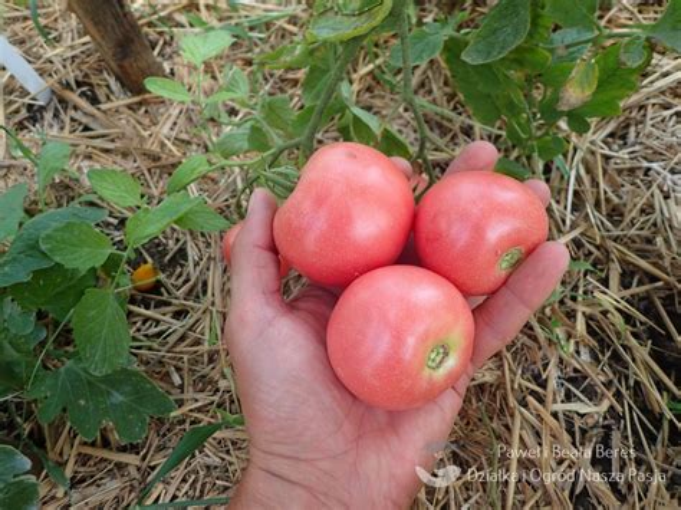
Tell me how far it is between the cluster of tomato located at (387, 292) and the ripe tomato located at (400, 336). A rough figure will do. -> I get 2 centimeters.
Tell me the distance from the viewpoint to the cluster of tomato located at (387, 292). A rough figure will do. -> It's roughly 49 centimeters from the lens.
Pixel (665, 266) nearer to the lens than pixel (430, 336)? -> no
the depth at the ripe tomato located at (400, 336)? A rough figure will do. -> Its depth is about 48 centimeters.
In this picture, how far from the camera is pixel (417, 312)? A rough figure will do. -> 48 centimeters, roughly.
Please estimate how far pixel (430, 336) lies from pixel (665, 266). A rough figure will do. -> It's about 25 centimeters.
